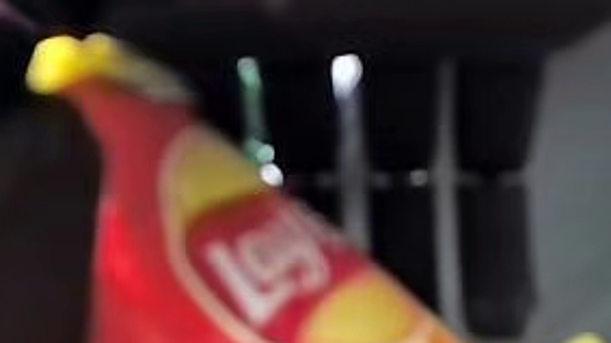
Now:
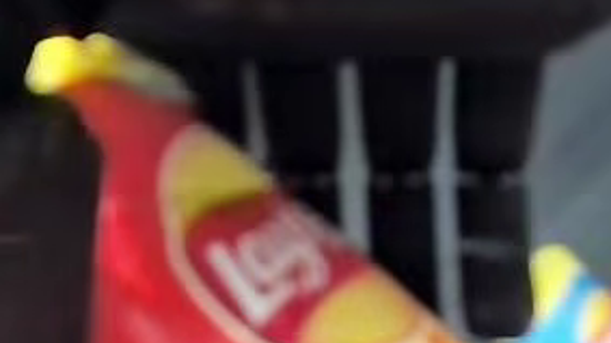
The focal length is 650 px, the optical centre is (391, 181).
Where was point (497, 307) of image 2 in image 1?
on the gripper
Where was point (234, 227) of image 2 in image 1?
on the gripper
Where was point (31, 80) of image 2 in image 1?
on the gripper
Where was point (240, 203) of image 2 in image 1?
on the gripper
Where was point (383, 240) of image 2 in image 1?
on the gripper
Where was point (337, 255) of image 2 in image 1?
on the gripper
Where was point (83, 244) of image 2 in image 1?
on the gripper
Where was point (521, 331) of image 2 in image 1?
on the gripper
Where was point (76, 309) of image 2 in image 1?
on the gripper
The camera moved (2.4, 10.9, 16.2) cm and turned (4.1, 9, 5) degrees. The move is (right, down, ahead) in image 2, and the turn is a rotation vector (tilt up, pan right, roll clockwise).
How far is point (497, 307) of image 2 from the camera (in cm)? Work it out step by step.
Same point in image 1: it moves with the camera, so can't triangulate
Estimated depth ≈ 11.9 cm
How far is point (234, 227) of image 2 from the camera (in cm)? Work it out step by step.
Same point in image 1: it moves with the camera, so can't triangulate
Estimated depth ≈ 8.1 cm
